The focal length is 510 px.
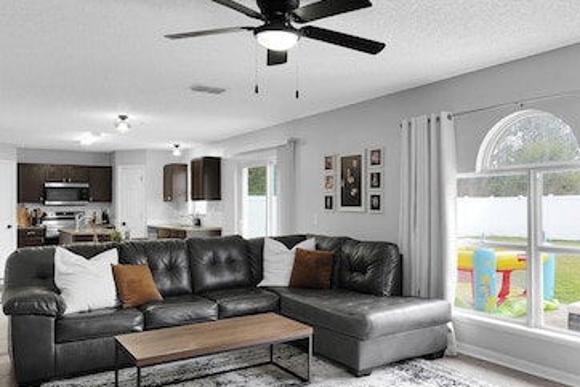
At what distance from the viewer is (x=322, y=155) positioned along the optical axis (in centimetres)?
640

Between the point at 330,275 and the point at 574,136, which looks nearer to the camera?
the point at 574,136

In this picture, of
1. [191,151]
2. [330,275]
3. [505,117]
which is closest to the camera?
[505,117]

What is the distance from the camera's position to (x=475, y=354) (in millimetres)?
4239

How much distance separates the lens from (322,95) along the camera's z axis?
547 centimetres

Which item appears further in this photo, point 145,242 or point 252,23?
point 145,242

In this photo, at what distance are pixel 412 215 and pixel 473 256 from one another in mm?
694

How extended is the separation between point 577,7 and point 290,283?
342 cm

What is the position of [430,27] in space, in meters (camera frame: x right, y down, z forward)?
(0.94, -1.10, 3.39)

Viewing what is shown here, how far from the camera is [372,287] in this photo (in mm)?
4645

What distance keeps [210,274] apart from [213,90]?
187 centimetres

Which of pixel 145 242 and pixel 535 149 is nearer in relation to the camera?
pixel 535 149

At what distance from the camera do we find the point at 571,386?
3.45 metres

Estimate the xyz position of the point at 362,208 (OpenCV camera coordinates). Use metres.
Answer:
(0.83, 0.18, 5.66)

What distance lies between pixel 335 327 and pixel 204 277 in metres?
1.66

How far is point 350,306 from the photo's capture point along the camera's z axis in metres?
4.06

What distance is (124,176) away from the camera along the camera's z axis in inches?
424

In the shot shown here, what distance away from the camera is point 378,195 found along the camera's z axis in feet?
17.8

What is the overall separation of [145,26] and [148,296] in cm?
219

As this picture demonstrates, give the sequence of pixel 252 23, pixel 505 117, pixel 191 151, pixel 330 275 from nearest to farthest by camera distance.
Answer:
1. pixel 252 23
2. pixel 505 117
3. pixel 330 275
4. pixel 191 151

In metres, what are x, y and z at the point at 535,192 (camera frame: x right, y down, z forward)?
(1.98, -0.01, 3.92)

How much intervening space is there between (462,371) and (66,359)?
298 cm

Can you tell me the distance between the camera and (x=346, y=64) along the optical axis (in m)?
4.28
